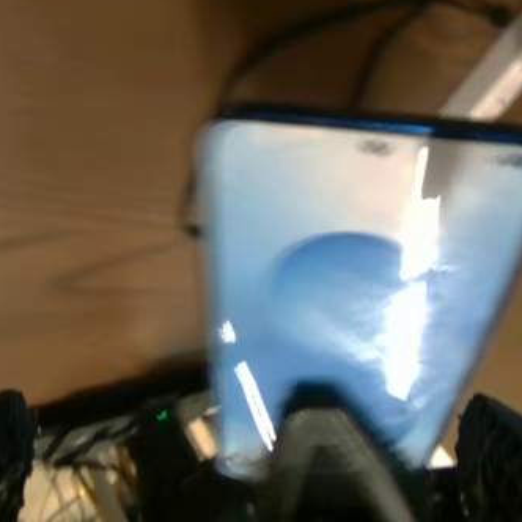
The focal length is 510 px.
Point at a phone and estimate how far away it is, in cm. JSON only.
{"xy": [374, 214], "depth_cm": 11.4}
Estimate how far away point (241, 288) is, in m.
0.135
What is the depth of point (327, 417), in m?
0.154
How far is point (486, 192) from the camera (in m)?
0.104
